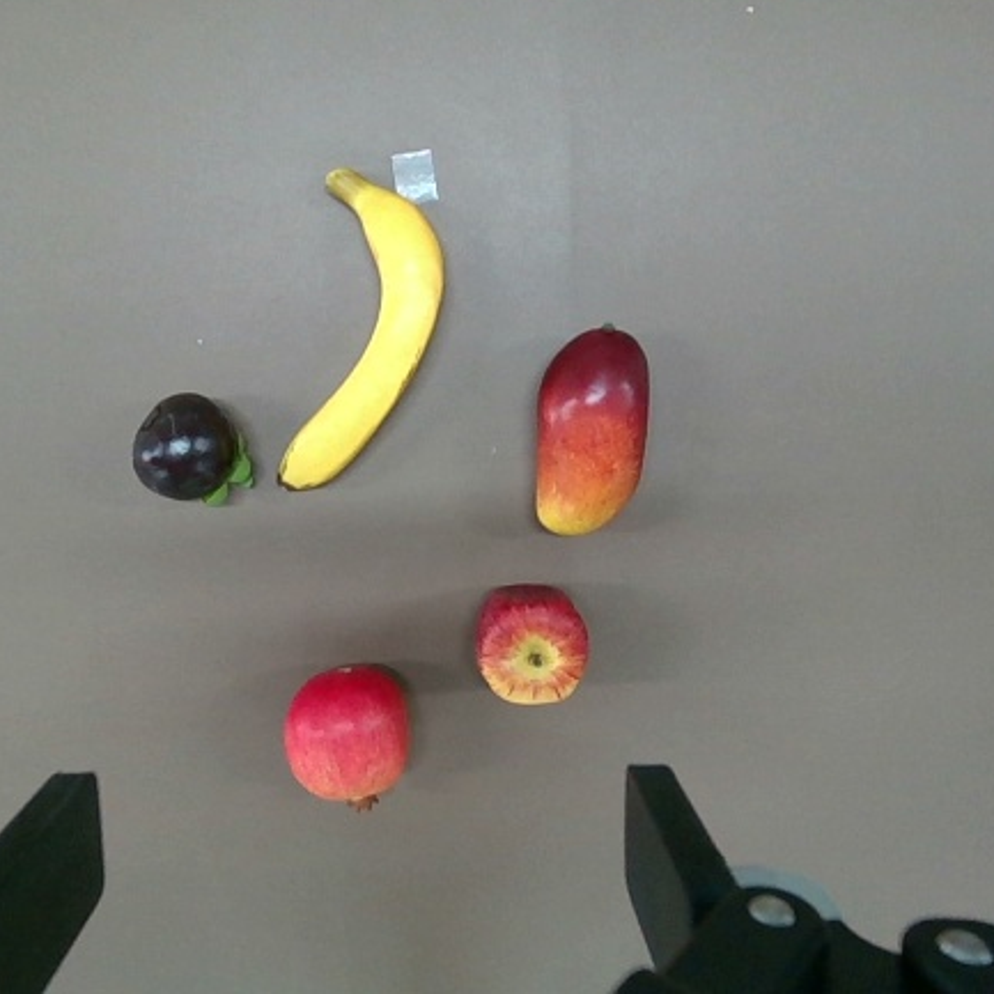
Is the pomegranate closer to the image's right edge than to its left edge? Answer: no
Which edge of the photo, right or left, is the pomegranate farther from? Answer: right
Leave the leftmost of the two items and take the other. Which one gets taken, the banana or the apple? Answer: the apple
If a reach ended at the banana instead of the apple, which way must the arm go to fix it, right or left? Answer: right
